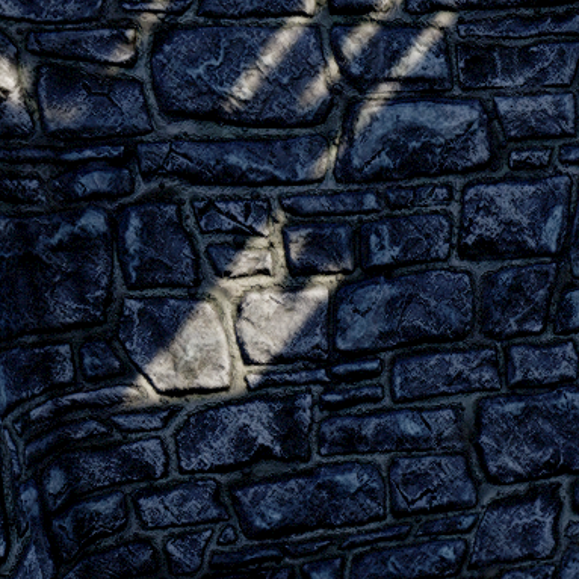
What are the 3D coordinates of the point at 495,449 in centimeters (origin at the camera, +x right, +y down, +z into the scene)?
(178, 140, 409)

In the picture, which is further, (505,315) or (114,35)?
(505,315)

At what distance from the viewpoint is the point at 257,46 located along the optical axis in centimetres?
358

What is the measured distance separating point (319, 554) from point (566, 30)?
448 centimetres

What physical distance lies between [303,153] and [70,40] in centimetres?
168

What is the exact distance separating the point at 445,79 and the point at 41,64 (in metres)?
2.77

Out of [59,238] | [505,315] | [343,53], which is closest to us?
[59,238]

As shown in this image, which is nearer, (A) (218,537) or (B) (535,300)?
(A) (218,537)

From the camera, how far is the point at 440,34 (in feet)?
12.4

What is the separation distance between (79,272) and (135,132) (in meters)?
1.05

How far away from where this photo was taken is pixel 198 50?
3518 millimetres

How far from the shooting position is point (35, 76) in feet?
11.0

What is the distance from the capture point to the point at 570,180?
401cm

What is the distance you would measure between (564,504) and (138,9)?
519cm

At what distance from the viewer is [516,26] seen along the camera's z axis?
3851 mm

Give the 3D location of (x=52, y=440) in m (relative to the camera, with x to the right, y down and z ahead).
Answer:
(-1.72, 1.10, 3.31)

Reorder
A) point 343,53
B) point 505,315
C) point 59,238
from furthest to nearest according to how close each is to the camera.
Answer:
point 505,315 > point 343,53 > point 59,238

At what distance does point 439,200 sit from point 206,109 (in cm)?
182

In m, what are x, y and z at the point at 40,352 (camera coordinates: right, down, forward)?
(-1.76, 0.46, 3.31)

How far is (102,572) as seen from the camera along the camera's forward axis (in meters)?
3.56

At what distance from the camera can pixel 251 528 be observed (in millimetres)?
3802

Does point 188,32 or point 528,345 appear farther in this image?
point 528,345

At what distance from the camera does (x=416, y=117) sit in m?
3.78
